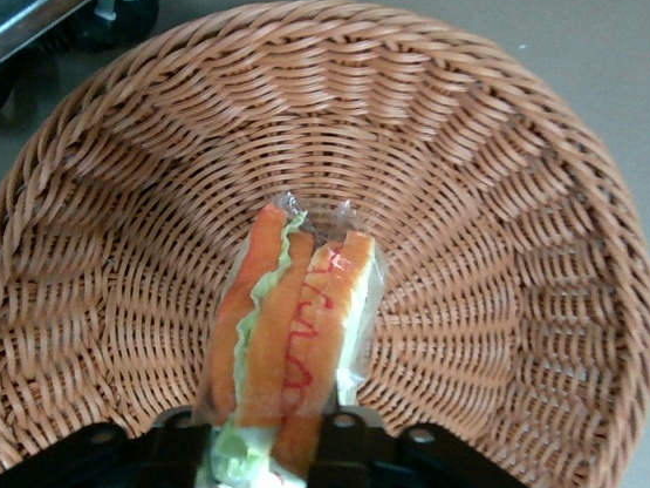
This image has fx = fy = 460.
How far from the camera would you say point (622,90) is?
Answer:
About 24.0 centimeters from the camera.
Depth of point (534,126) from the viewer?
Answer:
Depth: 18.8 centimeters.
point (365,13) or point (635,131) nearer to camera
Answer:
Point (365,13) is closer to the camera.
Distance of point (89,292) relative to point (534,126)?
Answer:
Just about 21.6 centimeters.
What's the camera's distance to point (320,29)?
Answer:
17.4 centimeters, roughly.
So how far is point (339,485) from point (320,29)?
Answer:
Approximately 15.5 centimeters.
Range to point (89,292)?
Answer:
Around 21.9 centimeters.
how far between point (365,13) and point (635,131)
Answer:
They're about 16.7 centimeters apart.
